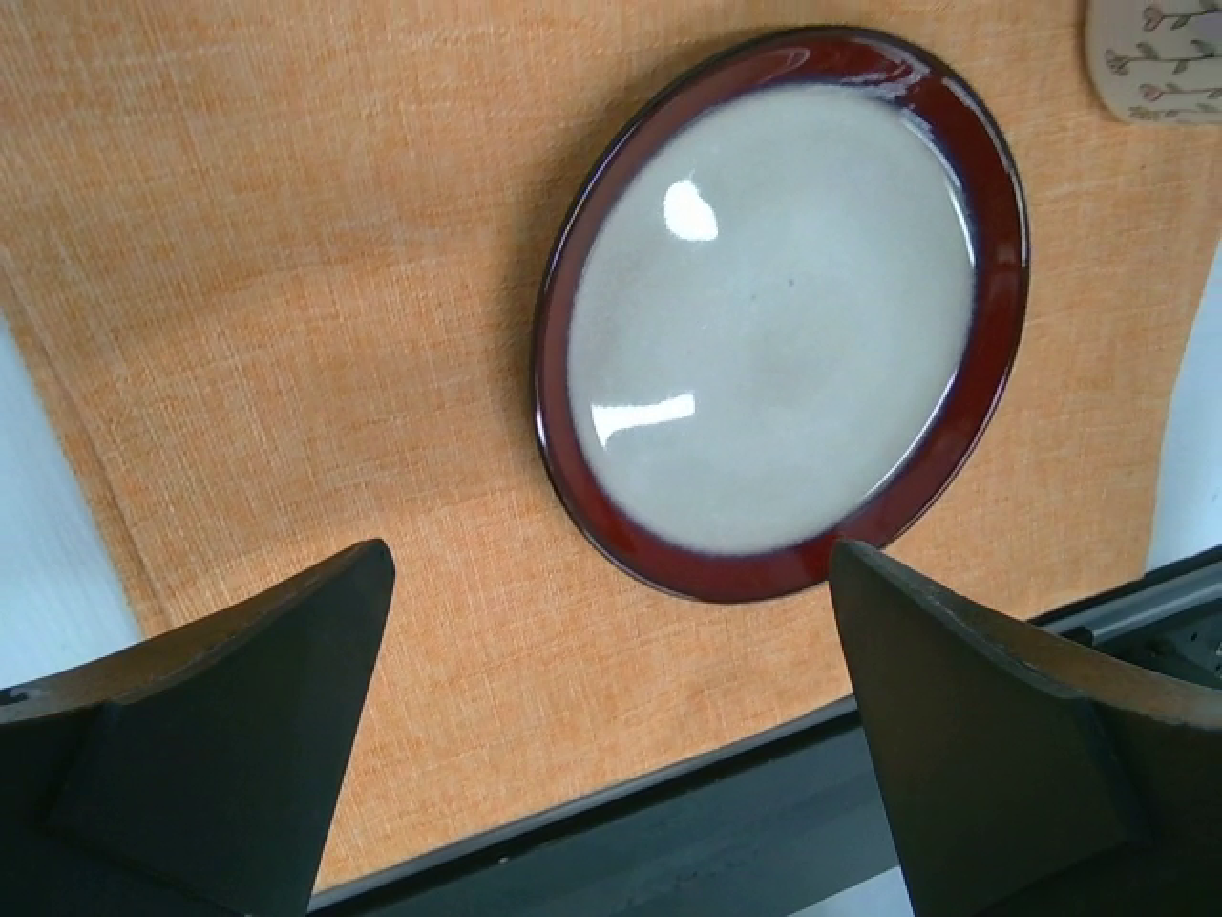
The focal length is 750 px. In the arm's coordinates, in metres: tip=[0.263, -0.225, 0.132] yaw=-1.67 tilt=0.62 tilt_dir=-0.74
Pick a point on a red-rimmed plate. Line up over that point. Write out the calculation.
Red-rimmed plate: pixel (783, 300)
Spot straight below the gripper: (477, 397)
Offset right in the picture ≈ 0.109 m
Offset up in the picture ≈ 0.025 m
Picture right, in the arm's axes = (cos(yaw), sin(yaw)) = (cos(-1.67), sin(-1.67)) = (-0.099, -0.995)
Picture up, in the arm's axes = (-sin(yaw), cos(yaw)) = (0.995, -0.099)
Move = offset right * picture right + offset up * picture up = 0.109 * (-0.099, -0.995) + 0.025 * (0.995, -0.099) = (0.014, -0.111) m
Goal = tip + move = (0.263, -0.225) + (0.014, -0.111) = (0.277, -0.336) m
Distance to move = sqrt(0.014^2 + (-0.111)^2) = 0.112 m
Lined up to begin with (within 0.02 m)? 0.112 >= 0.02, so no
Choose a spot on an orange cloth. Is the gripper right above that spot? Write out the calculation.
Orange cloth: pixel (281, 211)
Spot straight below the gripper: (477, 397)
Offset right in the picture ≈ -0.050 m
Offset up in the picture ≈ 0.060 m
Picture right, in the arm's axes = (cos(yaw), sin(yaw)) = (cos(-1.67), sin(-1.67)) = (-0.099, -0.995)
Picture up, in the arm's axes = (-sin(yaw), cos(yaw)) = (0.995, -0.099)
Move = offset right * picture right + offset up * picture up = -0.050 * (-0.099, -0.995) + 0.060 * (0.995, -0.099) = (0.065, 0.044) m
Goal = tip + move = (0.263, -0.225) + (0.065, 0.044) = (0.328, -0.181) m
Distance to move = sqrt(0.065^2 + 0.044^2) = 0.078 m
Lined up (within 0.02 m)? 0.078 >= 0.02, so no
